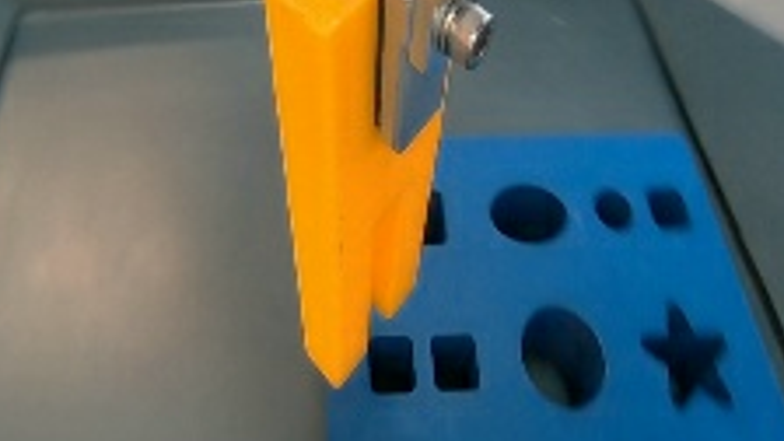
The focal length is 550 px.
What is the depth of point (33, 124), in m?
0.411
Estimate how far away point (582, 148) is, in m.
0.340
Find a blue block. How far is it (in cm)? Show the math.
Location: (575, 421)
Endpoints: (341, 388), (778, 388)
Size in the image = 778 − 341 = 437 px
Actual size ≈ 22.2 cm
Distance from the camera = focal length × actual size ÷ size in the image = 550 × 22.2 ÷ 437 = 27.9 cm
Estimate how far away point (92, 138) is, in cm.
40.5
